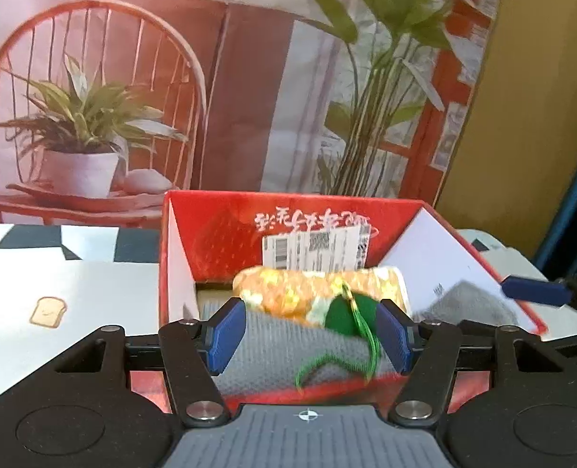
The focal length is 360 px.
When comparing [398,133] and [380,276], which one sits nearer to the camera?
[380,276]

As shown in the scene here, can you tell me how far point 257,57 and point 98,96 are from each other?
0.865 ft

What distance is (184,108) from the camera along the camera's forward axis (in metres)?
0.53

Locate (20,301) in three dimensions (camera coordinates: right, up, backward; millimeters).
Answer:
(-314, -81, -320)

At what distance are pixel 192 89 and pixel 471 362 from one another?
1.784 ft

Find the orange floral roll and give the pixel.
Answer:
[315, 290]

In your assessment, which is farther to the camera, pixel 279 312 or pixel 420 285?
pixel 420 285

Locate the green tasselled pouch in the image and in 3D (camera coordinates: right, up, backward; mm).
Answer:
[343,314], at (42, -62, -267)

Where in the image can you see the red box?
[175, 252]

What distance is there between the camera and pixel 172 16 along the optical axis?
43.9 cm

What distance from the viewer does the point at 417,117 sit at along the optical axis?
2.060ft

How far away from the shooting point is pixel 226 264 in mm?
391

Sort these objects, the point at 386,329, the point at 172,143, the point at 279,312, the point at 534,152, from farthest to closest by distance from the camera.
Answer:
the point at 534,152 → the point at 172,143 → the point at 279,312 → the point at 386,329

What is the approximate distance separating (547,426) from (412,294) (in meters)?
0.36

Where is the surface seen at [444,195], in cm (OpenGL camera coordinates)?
(35.2, 8.6, -74.5)

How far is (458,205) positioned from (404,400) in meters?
0.78

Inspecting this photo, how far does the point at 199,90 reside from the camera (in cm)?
52.0

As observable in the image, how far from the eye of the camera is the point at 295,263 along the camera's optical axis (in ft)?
1.36

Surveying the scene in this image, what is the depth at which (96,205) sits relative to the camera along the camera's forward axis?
22.77 inches

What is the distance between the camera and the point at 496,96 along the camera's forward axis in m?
0.60
